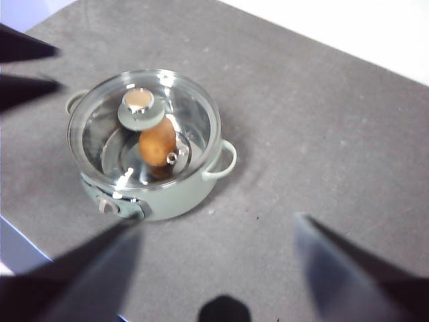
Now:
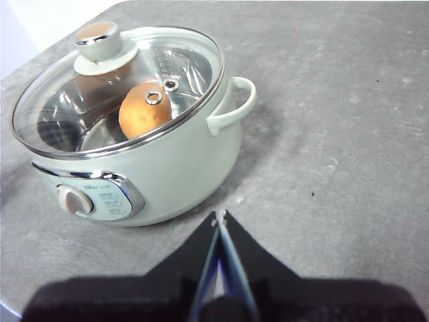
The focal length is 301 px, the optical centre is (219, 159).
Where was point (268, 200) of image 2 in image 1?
[229, 216]
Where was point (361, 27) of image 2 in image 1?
[330, 80]
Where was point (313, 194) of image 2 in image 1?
[258, 217]
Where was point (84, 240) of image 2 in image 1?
[101, 219]
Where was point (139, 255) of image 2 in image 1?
[139, 238]
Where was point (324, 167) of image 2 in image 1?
[269, 200]
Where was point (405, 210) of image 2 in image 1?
[307, 241]
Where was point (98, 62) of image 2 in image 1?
[137, 119]
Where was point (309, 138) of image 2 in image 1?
[266, 174]
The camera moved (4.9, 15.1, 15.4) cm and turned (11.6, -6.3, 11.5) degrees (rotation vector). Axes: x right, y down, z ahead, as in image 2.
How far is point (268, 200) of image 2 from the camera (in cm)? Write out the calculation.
Same point in image 1: (229, 216)
Lens distortion: small
Corrected for the turn = (229, 216) rotated by (-11.6, 6.3, -11.5) degrees = (282, 276)
Disparity in y = 276 - 200 = 76 px
Pixels from centre = 276 - 159 = 117 px
Depth = (focal length · move down - pixels from centre · move ahead) / disparity = (301 · 15.1 - 117 · 15.4) / 76 = (4545.1 - 1801.8) / 76 = 2743.3 / 76 = 36.1 cm
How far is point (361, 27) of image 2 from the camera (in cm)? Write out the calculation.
Same point in image 1: (330, 80)
Lens distortion: small
Corrected for the turn = (330, 80) rotated by (-11.6, 6.3, -11.5) degrees = (352, 117)
Disparity in y = 117 - 27 = 90 px
Pixels from centre = 117 - 159 = -42 px
Depth = (focal length · move down - pixels from centre · move ahead) / disparity = (301 · 15.1 - (-42) · 15.4) / 90 = (4545.1 - (-646.8)) / 90 = 5191.9 / 90 = 57.7 cm
